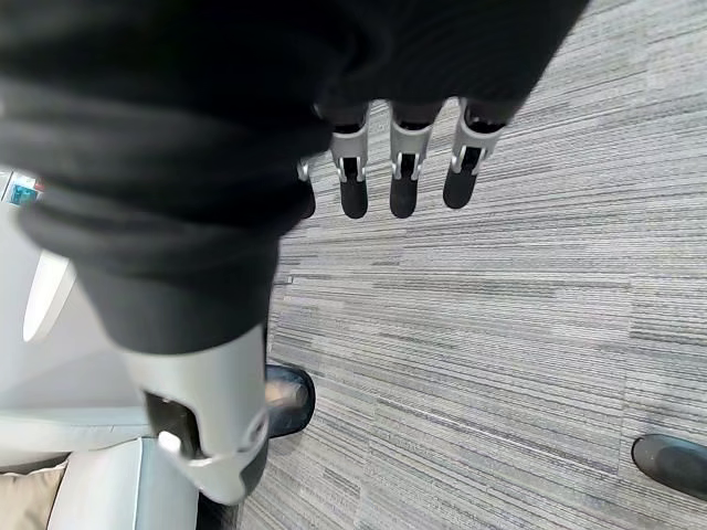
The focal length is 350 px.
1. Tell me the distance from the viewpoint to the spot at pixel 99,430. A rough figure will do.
Close to 32 inches.
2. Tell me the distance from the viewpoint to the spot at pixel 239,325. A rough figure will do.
Close to 3 inches.
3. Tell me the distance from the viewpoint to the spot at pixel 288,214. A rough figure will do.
Close to 3 inches.
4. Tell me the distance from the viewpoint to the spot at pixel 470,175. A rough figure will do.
Close to 6 inches.
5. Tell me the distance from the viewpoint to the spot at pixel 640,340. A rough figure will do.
Close to 20 inches.
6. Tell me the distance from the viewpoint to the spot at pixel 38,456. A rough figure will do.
Close to 36 inches.
